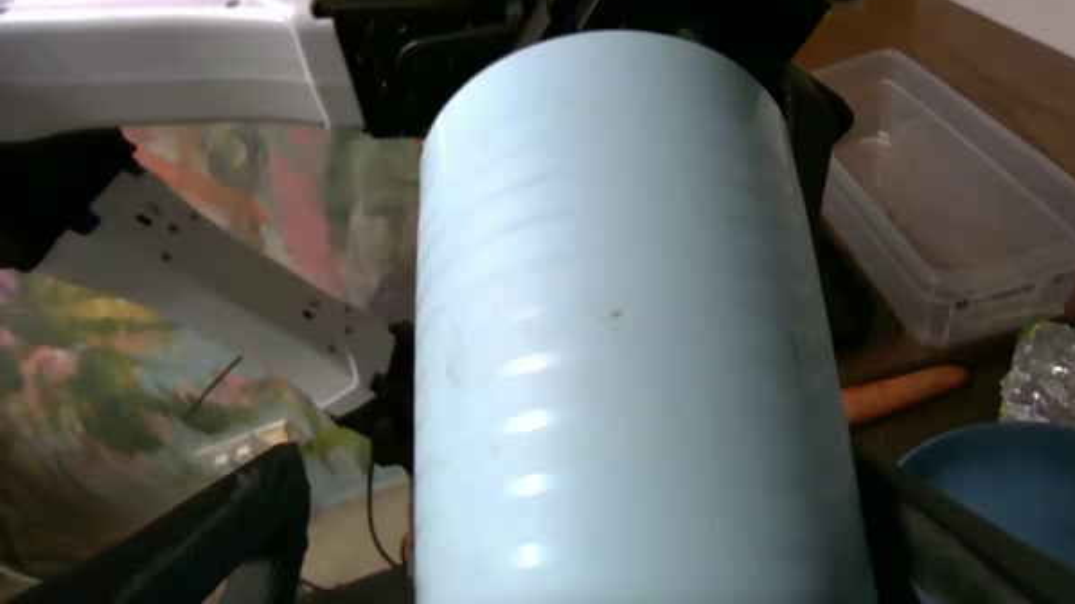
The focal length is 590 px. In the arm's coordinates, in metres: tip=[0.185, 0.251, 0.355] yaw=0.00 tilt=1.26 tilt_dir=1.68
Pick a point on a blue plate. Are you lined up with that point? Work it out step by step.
Blue plate: pixel (1056, 484)
Spot straight below the gripper: (568, 491)
Error right in the picture ≈ 0.207 m
Error up in the picture ≈ 0.133 m
Picture right, in the arm's axes = (cos(yaw), sin(yaw)) = (cos(0.00), sin(0.00)) = (1.000, 0.000)
Picture up, in the arm's axes = (-sin(yaw), cos(yaw)) = (0.000, 1.000)
Move = error right × picture right + error up × picture up = 0.207 × (1.000, 0.000) + 0.133 × (0.000, 1.000) = (0.207, 0.133) m
New position = tip + move = (0.185, 0.251) + (0.207, 0.133) = (0.392, 0.384) m
Length of the move = √(0.207² + 0.133²) = 0.246 m
Lined up (within 0.02 m)? 0.246 ≥ 0.02, so no
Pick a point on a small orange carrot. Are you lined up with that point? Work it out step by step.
Small orange carrot: pixel (876, 398)
Spot straight below the gripper: (568, 491)
Error right in the picture ≈ 0.127 m
Error up in the picture ≈ 0.211 m
Picture right, in the arm's axes = (cos(yaw), sin(yaw)) = (cos(0.00), sin(0.00)) = (1.000, 0.000)
Picture up, in the arm's axes = (-sin(yaw), cos(yaw)) = (0.000, 1.000)
Move = error right × picture right + error up × picture up = 0.127 × (1.000, 0.000) + 0.211 × (0.000, 1.000) = (0.127, 0.211) m
New position = tip + move = (0.185, 0.251) + (0.127, 0.211) = (0.312, 0.462) m
Length of the move = √(0.127² + 0.211²) = 0.246 m
Lined up (within 0.02 m)? 0.246 ≥ 0.02, so no
